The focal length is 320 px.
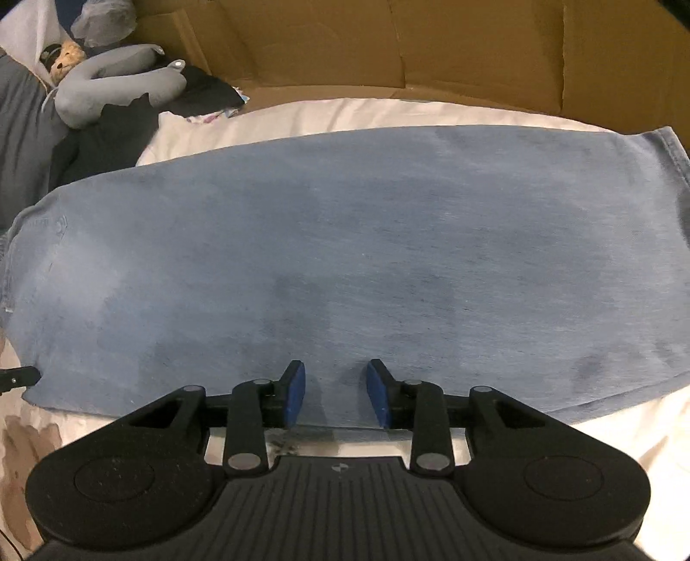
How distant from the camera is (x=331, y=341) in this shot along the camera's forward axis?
0.17 metres

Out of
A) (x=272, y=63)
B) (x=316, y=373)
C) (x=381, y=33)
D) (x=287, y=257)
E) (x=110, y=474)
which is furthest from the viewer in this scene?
(x=272, y=63)

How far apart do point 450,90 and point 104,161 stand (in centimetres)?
50.1

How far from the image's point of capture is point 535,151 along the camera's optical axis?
206mm

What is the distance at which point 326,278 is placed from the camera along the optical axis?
190 millimetres

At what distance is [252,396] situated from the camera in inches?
3.38

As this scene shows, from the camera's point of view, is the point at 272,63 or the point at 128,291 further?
the point at 272,63

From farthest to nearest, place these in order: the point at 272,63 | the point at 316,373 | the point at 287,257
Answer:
the point at 272,63, the point at 287,257, the point at 316,373

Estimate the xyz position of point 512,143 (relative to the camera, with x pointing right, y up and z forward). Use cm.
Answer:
(13.8, 12.3, 21.5)

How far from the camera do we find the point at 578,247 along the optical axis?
163 mm

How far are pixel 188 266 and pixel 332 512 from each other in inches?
8.71

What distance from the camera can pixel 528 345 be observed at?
146 millimetres

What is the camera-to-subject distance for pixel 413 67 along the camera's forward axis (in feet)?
1.09

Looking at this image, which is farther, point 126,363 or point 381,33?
point 381,33

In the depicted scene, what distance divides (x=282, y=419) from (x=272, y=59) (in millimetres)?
574

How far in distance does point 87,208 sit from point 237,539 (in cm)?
47.2

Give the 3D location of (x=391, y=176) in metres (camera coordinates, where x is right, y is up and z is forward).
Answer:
(0.034, 0.084, 0.217)

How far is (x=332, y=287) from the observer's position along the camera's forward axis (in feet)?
0.61

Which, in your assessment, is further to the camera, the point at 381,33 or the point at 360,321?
the point at 381,33

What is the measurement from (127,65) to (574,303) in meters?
0.81

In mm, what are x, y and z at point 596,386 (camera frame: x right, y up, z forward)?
(131, -48, 122)

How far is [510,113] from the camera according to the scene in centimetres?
26.0

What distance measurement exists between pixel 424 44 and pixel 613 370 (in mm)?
389
